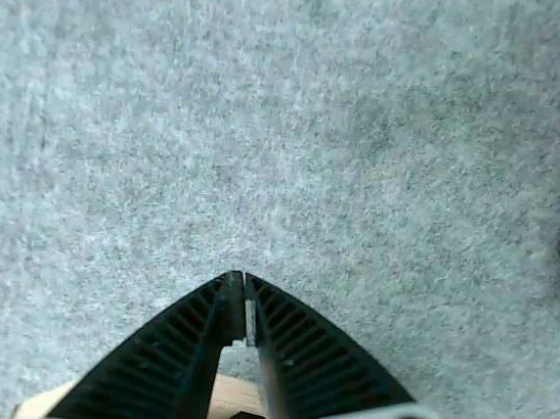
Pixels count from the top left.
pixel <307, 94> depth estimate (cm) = 17
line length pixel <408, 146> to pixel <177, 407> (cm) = 13
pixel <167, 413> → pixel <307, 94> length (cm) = 12
